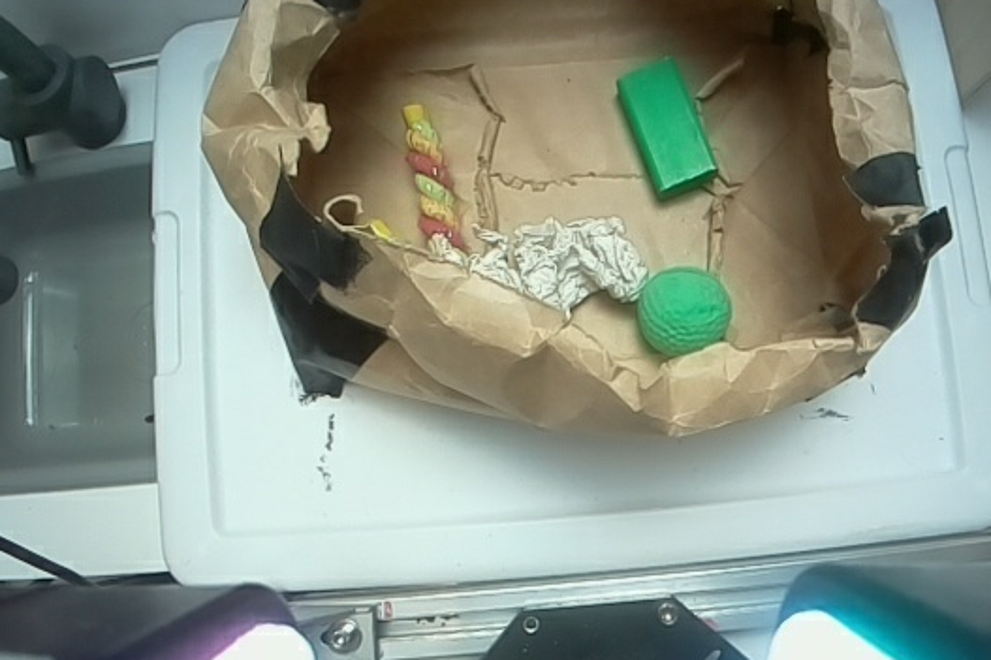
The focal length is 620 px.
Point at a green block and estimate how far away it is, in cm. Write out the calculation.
Pixel: (666, 126)
Edges: (643, 66), (693, 190)
Apparent size = sqrt((693 - 643)**2 + (190 - 66)**2) = 134 px
Real size ~ 6.6 cm
Depth = focal length * real size / apparent size = 620 * 6.6 / 134 = 30.5 cm
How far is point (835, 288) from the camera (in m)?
0.28
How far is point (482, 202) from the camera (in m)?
0.30
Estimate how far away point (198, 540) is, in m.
0.29
